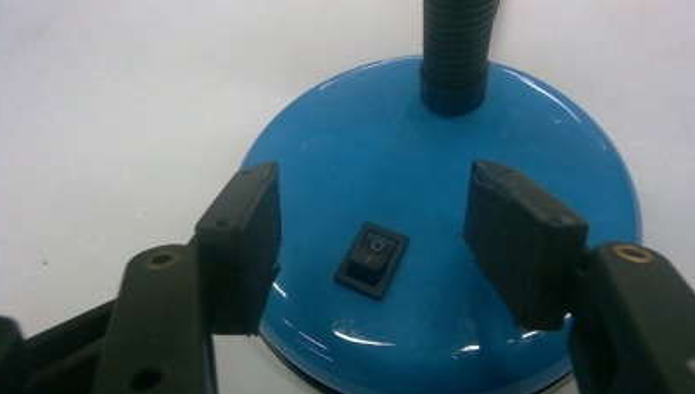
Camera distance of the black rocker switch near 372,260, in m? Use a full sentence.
Relative to the camera, the black rocker switch near 372,260 sits at a depth of 0.110 m.
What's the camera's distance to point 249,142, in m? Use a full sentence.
Point 249,142 lies at roughly 0.184 m from the camera.
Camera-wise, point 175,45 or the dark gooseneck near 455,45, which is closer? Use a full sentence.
Comparing how far point 175,45 and the dark gooseneck near 455,45 are from the camera, the nearer is the dark gooseneck near 455,45.
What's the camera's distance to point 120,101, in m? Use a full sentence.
In this image, the depth of point 120,101 is roughly 0.218 m.
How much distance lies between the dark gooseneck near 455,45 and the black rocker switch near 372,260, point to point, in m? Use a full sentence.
The straight-line distance between the dark gooseneck near 455,45 and the black rocker switch near 372,260 is 0.073 m.
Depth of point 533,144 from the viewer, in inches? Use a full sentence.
In this image, the depth of point 533,144 is roughly 5.0 in.
